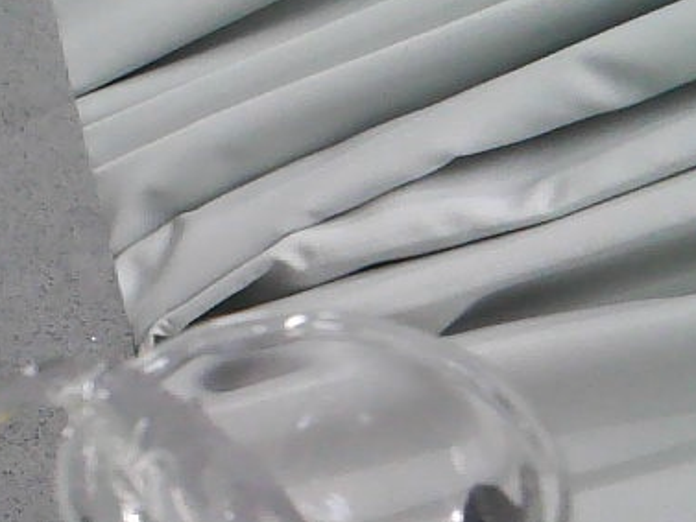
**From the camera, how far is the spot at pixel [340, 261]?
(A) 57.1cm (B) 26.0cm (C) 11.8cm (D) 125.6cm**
(A)

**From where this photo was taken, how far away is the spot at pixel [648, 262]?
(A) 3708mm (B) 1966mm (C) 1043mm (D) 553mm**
(D)

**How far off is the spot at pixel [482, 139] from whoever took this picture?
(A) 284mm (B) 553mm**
(B)

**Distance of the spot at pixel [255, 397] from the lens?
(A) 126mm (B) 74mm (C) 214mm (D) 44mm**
(A)

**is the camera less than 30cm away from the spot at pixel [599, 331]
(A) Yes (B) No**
(B)

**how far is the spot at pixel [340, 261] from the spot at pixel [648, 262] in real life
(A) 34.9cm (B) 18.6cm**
(B)

